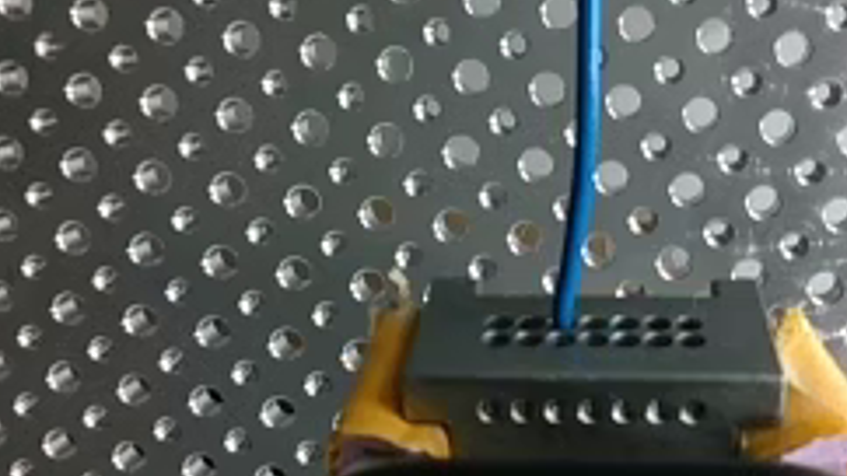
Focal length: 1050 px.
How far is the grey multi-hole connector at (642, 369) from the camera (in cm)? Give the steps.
Physical span ~ 4.1 cm
Edge pixels: (407, 369), (778, 369)
Span in pixels = 778 - 407 = 371 px
Distance from the camera = focal length * physical span / span in pixels = 1050 * 4.1 / 371 = 11.6 cm
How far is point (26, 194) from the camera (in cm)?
28.3
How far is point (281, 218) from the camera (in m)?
0.281
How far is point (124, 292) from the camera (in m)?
0.287
